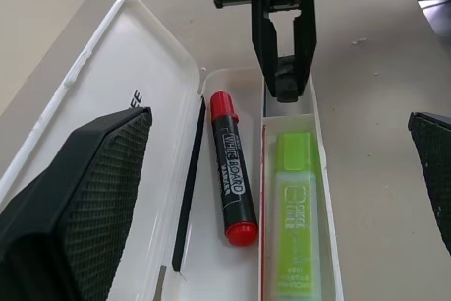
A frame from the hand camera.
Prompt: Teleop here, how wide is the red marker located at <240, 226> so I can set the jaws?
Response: Approximately 1.6 cm

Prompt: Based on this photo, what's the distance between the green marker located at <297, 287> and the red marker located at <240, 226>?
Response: Approximately 4.2 cm

